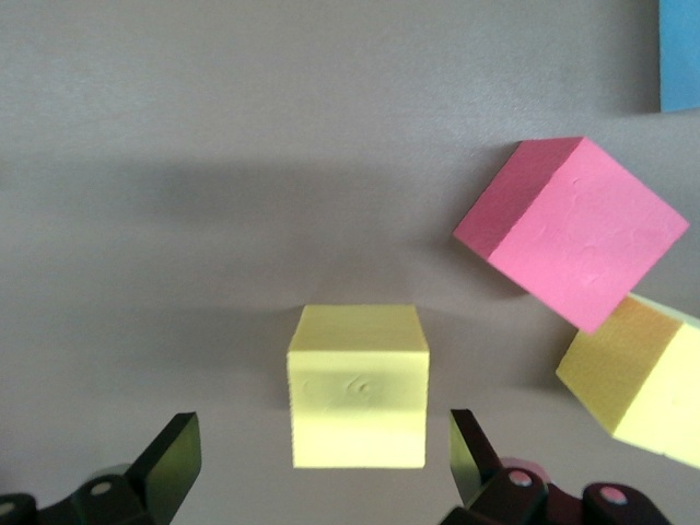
What horizontal-and-vertical displacement aligns the gripper with the red-pink block near x=571, y=230 (metres)?
=> Right: 0.097 m and up: 0.072 m
